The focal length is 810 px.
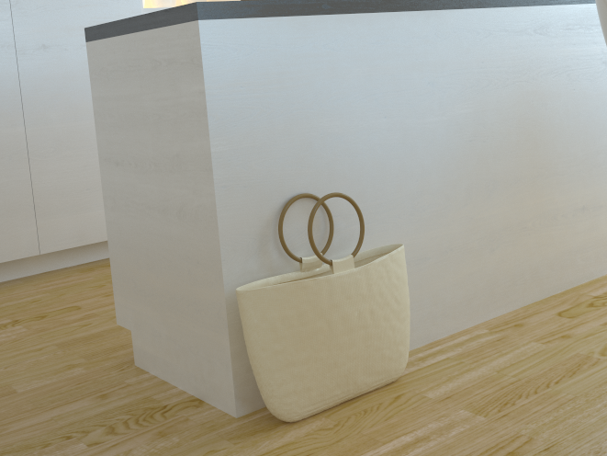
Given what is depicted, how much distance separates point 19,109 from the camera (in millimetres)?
3295

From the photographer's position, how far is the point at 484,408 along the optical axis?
187 cm

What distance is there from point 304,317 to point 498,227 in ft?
2.86

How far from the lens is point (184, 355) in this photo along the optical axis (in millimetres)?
2067

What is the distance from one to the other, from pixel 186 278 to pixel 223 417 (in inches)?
13.3

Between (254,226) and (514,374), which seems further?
(514,374)

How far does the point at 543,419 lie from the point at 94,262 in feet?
7.77

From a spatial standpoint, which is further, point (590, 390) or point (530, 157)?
point (530, 157)

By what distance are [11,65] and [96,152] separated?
1.72 ft

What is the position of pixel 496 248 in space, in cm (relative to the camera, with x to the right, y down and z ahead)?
(57, 6, 245)

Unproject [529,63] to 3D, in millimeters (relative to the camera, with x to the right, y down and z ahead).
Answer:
(688, -500, 2477)

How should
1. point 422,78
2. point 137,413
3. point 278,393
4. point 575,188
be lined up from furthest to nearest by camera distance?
point 575,188 → point 422,78 → point 137,413 → point 278,393

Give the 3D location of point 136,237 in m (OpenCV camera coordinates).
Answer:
(-0.45, 0.03, 2.17)

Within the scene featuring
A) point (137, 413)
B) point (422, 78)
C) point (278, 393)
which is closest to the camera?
point (278, 393)

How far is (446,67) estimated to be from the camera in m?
2.25

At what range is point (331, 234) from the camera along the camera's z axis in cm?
201

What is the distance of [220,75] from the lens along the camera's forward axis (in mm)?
1791

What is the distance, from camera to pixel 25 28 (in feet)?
10.7

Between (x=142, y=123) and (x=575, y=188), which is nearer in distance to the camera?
(x=142, y=123)

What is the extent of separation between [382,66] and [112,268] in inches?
37.4

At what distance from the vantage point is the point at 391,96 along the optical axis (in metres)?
2.13

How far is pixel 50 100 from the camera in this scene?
3.37 meters

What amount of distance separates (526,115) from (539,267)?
481mm
